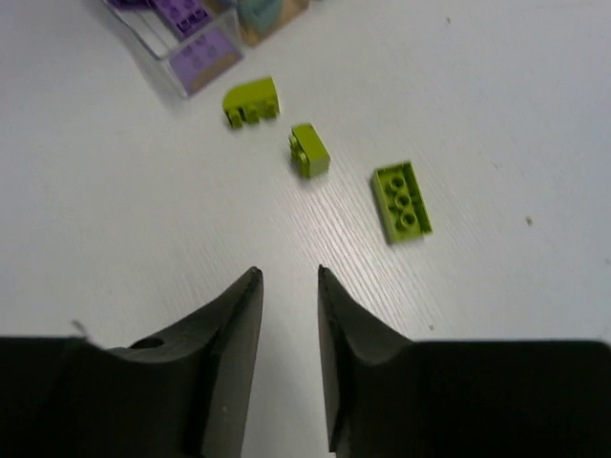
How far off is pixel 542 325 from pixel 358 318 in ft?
0.952

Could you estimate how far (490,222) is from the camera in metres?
0.325

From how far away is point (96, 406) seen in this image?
0.122 feet

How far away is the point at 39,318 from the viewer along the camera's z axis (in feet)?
1.024

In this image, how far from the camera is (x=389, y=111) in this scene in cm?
34.4

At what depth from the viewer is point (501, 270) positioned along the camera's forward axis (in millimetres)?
318

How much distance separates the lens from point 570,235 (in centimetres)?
32.3

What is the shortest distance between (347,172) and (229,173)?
0.105 meters

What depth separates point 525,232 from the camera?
32.4 cm

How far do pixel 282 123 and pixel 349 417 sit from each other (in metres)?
0.313

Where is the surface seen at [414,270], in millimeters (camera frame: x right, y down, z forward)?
(93, 30, 319)

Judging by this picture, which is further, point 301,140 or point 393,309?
point 393,309

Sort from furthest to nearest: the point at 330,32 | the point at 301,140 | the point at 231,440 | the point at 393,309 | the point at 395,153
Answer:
the point at 330,32 → the point at 395,153 → the point at 393,309 → the point at 301,140 → the point at 231,440

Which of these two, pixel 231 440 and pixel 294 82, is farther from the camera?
pixel 294 82

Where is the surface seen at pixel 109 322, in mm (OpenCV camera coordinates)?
(-165, 74, 311)

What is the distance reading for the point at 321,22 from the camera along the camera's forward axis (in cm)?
36.1

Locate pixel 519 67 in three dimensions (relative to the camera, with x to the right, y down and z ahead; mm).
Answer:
(203, -159, 351)

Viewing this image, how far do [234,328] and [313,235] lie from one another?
23.8 centimetres

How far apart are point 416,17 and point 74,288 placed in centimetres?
40.2

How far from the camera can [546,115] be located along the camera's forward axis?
34.2 centimetres

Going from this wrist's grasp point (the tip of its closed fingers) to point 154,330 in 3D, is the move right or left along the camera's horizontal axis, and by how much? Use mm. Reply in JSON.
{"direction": "left", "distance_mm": 120}

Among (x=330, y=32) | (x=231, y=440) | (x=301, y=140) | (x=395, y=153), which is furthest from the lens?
(x=330, y=32)

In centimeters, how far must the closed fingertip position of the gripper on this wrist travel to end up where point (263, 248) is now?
17.6

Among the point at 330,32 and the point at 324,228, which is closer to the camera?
the point at 324,228

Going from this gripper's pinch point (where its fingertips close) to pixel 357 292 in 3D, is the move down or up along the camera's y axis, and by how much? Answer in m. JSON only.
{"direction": "down", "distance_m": 0.032}

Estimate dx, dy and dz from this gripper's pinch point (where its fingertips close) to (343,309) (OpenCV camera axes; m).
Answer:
(0.016, 0.003, -0.049)

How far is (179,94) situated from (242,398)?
12.34 inches
